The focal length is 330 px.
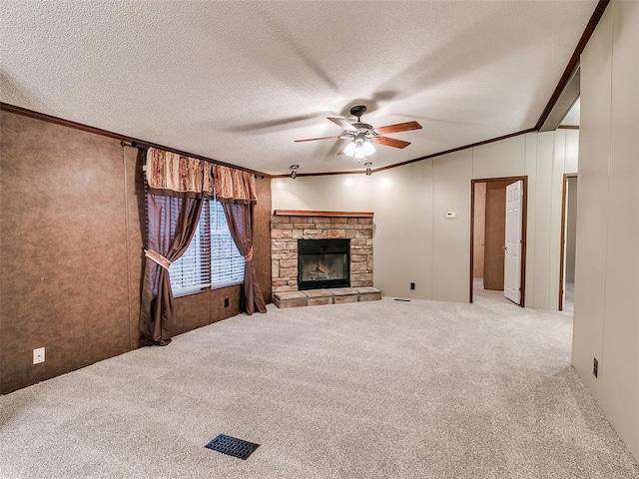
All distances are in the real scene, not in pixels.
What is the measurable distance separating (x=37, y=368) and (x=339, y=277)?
4.37 metres

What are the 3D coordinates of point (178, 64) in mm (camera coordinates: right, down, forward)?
(-947, -1174, 2191)

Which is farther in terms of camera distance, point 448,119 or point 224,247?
point 224,247

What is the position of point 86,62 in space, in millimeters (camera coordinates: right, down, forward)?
(-1487, -1131, 2086)

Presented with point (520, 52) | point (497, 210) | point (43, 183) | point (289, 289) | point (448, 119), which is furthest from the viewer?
point (497, 210)

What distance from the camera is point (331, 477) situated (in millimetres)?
1673

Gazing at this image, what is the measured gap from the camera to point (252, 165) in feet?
16.5

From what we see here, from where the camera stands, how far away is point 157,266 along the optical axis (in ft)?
12.3

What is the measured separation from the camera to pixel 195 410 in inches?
91.4

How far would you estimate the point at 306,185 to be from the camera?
5996 millimetres

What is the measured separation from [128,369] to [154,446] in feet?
4.47

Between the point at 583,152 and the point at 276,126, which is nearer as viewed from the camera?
the point at 583,152

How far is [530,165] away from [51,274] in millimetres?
5993

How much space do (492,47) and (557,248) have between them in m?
3.70

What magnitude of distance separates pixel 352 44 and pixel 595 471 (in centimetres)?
276

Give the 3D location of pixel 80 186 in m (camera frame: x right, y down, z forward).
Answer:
(-2.27, -0.51, 3.11)

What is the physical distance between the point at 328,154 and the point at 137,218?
2.58 m

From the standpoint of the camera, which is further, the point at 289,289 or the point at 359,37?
the point at 289,289

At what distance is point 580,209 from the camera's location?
2652mm

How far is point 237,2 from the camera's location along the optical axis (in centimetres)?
169

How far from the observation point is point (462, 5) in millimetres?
1814

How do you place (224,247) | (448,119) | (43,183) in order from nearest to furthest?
(43,183) < (448,119) < (224,247)

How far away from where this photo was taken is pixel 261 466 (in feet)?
5.79
